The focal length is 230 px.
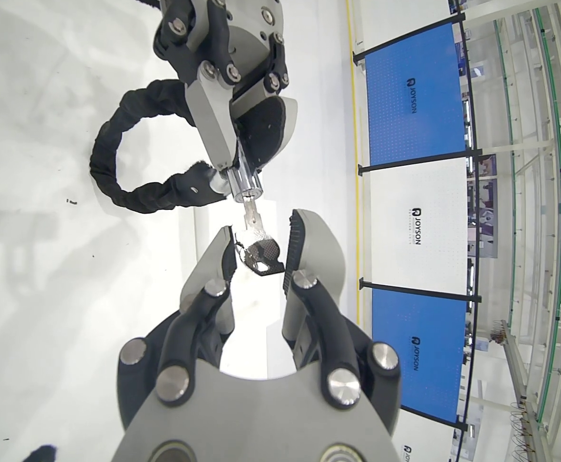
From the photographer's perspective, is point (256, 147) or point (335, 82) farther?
point (335, 82)

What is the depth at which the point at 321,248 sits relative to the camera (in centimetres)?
10.2

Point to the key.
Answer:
[259,256]

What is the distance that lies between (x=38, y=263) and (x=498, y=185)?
4.989 metres

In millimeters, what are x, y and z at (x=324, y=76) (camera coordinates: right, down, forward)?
(420, -1498, 2151)

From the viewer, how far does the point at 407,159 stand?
9.644ft

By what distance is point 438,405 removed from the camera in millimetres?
2556

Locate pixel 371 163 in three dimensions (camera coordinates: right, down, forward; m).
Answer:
(1.253, -0.954, 3.204)

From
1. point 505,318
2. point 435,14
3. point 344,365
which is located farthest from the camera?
point 505,318

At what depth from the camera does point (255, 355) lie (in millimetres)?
578

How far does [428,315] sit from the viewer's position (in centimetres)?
260.4

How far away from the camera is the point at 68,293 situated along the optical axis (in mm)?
276

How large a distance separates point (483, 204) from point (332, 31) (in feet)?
11.399

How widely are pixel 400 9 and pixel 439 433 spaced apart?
536.3 centimetres

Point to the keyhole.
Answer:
(249, 193)

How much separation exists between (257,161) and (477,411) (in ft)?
21.192

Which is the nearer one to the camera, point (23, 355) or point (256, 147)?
point (256, 147)

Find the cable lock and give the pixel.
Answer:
(111,148)

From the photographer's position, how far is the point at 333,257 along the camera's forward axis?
101mm

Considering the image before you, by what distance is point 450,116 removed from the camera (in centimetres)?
270.4
